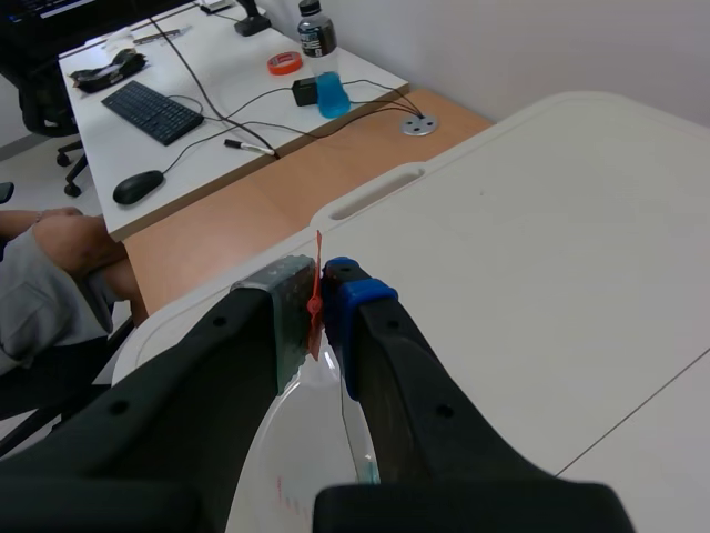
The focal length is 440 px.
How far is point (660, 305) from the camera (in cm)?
29.6
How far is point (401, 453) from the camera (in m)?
0.069
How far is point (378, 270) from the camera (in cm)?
36.0
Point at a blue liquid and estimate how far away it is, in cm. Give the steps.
Location: (334, 102)
Edge pixels: (331, 72), (335, 118)
Size in the image = sqrt((335 - 331)**2 + (118 - 72)**2) = 46 px
True size ~ 9.1 cm
Distance from the camera = focal length * true size / size in the image = 440 * 9.1 / 46 = 87.0 cm
